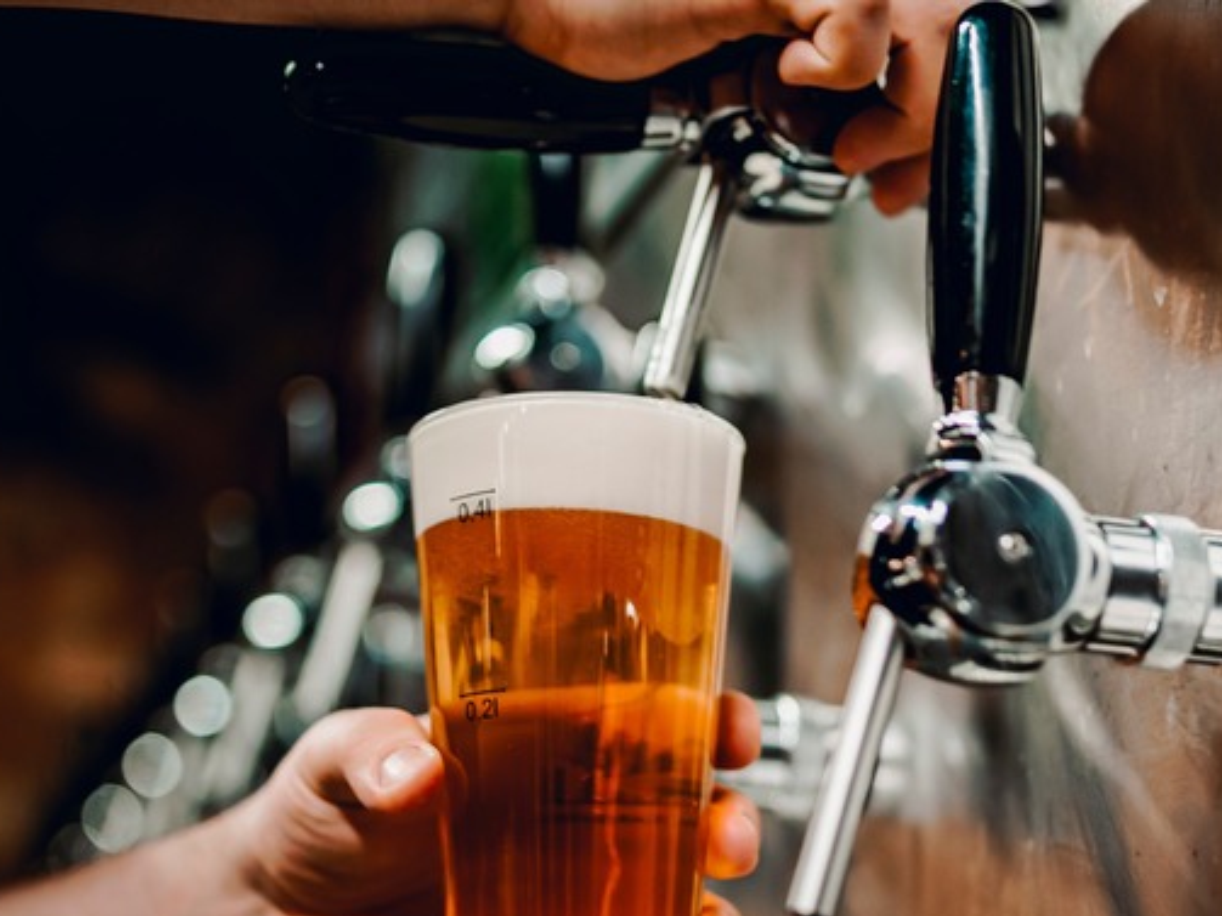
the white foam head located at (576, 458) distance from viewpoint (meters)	0.673
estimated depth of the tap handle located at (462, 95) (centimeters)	76.2
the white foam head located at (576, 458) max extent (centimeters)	8.0
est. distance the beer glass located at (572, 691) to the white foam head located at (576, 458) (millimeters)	56
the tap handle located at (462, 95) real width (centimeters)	3.0
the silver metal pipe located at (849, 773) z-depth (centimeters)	58.6
